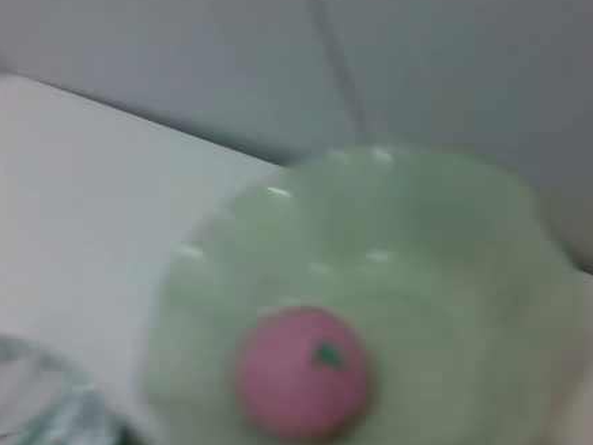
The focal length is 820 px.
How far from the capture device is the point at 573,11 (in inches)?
12.83

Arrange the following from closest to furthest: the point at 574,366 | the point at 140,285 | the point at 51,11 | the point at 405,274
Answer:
the point at 574,366 < the point at 405,274 < the point at 140,285 < the point at 51,11

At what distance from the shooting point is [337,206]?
464mm

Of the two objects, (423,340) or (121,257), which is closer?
(423,340)

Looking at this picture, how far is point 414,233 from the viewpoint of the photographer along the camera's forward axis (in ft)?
1.498

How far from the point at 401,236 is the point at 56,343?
226mm

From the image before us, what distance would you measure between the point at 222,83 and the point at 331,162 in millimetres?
118

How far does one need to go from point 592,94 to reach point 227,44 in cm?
22.7

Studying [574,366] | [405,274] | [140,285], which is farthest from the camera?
[140,285]

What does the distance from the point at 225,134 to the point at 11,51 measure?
0.772ft

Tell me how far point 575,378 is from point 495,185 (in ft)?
0.332

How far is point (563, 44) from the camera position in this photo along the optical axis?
13.44 inches

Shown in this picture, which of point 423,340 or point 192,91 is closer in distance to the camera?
point 423,340

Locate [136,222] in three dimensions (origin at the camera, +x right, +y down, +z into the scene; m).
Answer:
(-0.109, 0.000, 0.564)

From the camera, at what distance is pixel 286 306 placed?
1.529 ft

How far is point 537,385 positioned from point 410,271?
0.109 metres

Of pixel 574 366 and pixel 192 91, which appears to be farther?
pixel 192 91

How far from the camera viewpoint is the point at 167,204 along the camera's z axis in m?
0.566

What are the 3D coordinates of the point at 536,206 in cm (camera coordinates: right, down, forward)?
(11.6, -0.8, 39.9)

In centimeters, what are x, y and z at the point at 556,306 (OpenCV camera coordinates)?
(12.2, 4.0, 38.5)

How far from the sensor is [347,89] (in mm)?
459

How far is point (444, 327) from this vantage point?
17.01 inches

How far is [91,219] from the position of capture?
1.904ft
